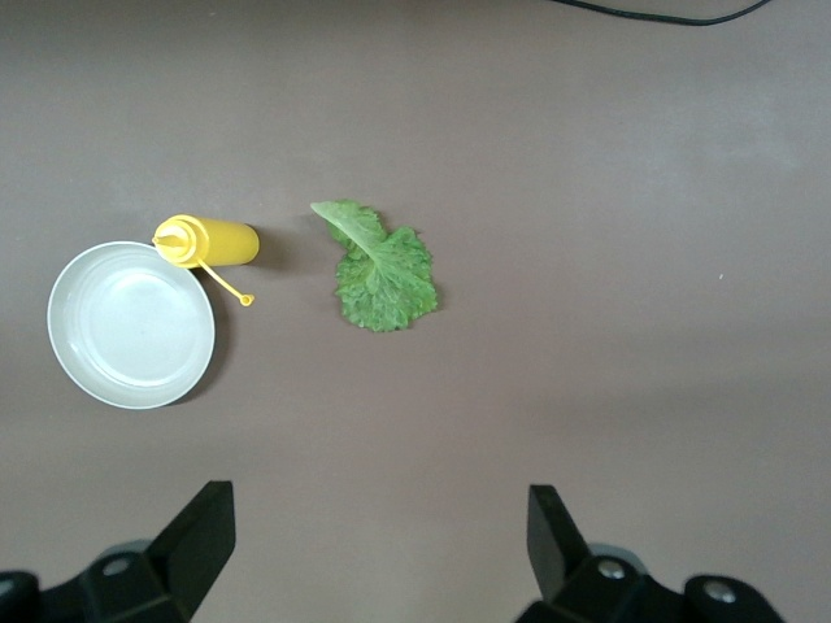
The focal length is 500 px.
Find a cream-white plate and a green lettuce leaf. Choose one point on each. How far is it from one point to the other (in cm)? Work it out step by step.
Cream-white plate: pixel (127, 314), depth ≈ 59.5 cm
Green lettuce leaf: pixel (384, 291), depth ≈ 57.2 cm
Difference across the image ≈ 31.0 cm
Depth difference = 59.5 - 57.2 = 2.3 cm
Straight-line distance = sqrt(difference across the image^2 + depth difference^2) = sqrt(31.0^2 + 2.3^2) = 31.1 cm
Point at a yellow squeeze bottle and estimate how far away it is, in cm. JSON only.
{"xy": [188, 240], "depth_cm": 43.7}
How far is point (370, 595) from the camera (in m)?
0.64
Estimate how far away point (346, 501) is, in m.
0.62
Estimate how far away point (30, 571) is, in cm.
65.6
